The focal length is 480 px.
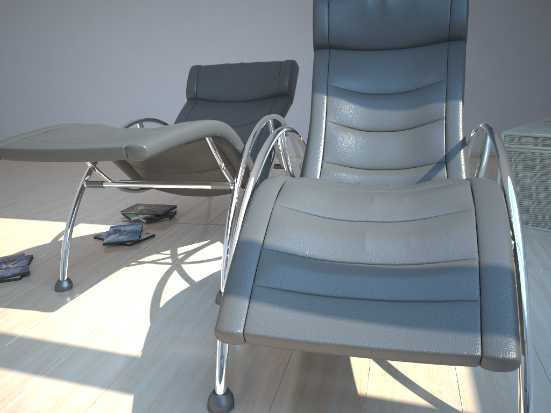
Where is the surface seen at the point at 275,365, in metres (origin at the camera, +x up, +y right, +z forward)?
(-0.50, 0.00, 1.49)

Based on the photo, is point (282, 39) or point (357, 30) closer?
point (357, 30)

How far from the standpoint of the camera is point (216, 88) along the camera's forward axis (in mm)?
3163

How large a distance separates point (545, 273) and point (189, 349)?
4.94 ft

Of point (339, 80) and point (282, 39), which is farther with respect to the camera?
point (282, 39)

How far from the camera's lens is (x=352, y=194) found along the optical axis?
4.66 feet

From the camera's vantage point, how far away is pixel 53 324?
5.95ft

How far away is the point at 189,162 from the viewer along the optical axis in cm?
221

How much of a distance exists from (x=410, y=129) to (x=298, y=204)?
0.99 m

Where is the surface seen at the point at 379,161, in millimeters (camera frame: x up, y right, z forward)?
(200, 455, 2096)

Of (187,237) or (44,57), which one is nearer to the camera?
(187,237)

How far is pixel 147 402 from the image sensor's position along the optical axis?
135 cm

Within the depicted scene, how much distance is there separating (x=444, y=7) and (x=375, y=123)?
0.63 meters

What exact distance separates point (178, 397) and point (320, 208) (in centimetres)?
67

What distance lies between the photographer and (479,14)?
4268 millimetres

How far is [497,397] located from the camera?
4.25 ft

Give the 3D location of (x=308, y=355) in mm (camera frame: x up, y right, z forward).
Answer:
(-478, 106, 1533)

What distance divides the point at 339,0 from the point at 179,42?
3097 millimetres

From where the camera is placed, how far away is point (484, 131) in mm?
1698

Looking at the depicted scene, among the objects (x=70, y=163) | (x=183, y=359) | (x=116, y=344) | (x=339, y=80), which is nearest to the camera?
(x=183, y=359)

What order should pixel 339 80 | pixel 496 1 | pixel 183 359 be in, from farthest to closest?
1. pixel 496 1
2. pixel 339 80
3. pixel 183 359

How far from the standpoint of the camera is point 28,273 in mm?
2269

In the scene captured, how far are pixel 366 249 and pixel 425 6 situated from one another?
154 cm
